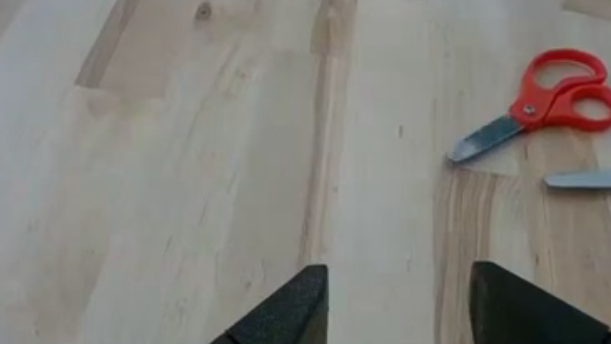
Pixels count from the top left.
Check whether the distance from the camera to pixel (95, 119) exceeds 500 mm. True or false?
False.

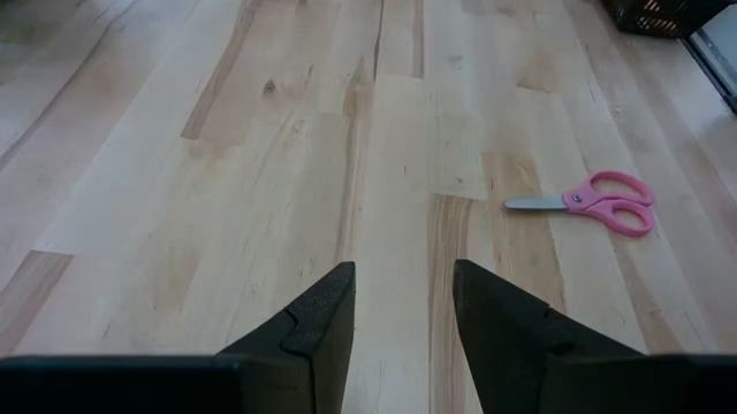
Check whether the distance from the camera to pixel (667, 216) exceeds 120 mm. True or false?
True.

